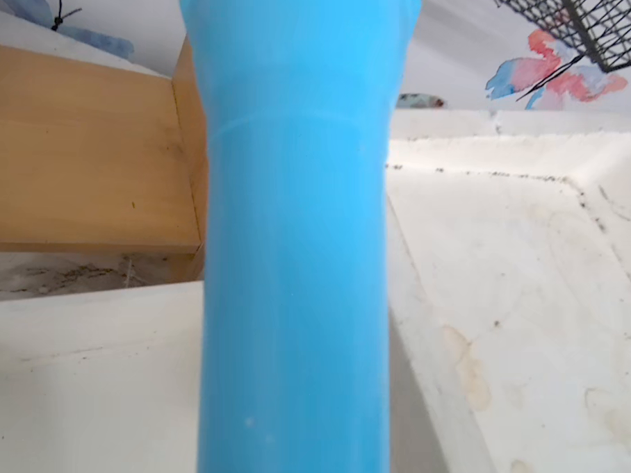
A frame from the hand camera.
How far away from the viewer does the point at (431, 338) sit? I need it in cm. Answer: Around 14.0 centimeters.
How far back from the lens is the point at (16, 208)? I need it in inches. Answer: Around 10.6 inches.
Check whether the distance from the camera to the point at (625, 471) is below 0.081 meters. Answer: No.
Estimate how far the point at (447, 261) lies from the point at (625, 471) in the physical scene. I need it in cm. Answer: Around 9.4 centimeters.
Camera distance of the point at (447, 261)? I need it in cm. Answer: Around 18.5 centimeters.
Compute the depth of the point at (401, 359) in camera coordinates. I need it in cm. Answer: Around 13.6 centimeters.
